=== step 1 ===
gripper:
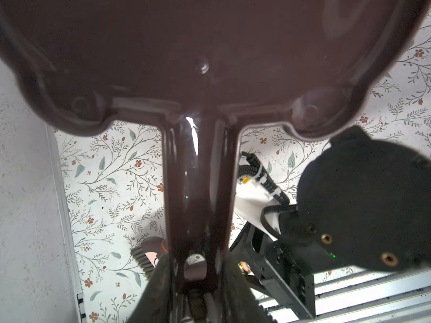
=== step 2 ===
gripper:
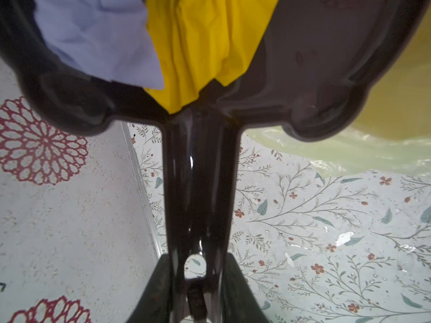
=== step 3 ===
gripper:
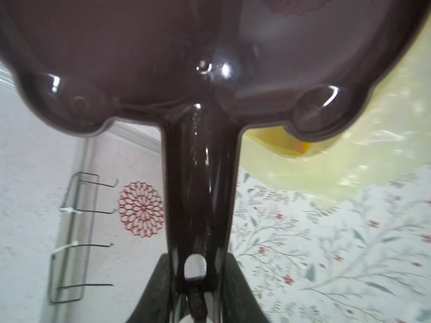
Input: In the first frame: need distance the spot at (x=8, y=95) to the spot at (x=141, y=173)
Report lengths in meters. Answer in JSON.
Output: {"answer_m": 0.389}
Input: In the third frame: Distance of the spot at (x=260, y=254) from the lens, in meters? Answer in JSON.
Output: {"answer_m": 0.467}
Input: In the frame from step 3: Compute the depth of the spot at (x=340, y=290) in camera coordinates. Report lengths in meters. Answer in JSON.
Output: {"answer_m": 0.367}
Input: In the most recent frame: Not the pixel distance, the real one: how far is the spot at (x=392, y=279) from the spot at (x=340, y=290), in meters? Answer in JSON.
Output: {"answer_m": 0.079}
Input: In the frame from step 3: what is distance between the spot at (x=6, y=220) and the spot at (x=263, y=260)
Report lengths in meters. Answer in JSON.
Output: {"answer_m": 0.543}
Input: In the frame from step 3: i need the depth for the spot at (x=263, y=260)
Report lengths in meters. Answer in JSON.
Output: {"answer_m": 0.459}
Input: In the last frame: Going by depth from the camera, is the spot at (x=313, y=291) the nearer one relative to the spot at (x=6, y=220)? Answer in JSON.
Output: {"answer": false}
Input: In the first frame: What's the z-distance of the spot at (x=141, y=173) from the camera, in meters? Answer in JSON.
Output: {"answer_m": 0.395}
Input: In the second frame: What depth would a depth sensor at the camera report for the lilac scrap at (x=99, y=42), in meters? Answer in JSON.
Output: {"answer_m": 0.052}
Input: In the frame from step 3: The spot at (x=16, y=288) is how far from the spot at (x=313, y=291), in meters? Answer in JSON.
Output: {"answer_m": 0.548}
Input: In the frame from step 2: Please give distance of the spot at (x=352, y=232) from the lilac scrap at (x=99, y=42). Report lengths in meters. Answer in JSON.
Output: {"answer_m": 0.411}
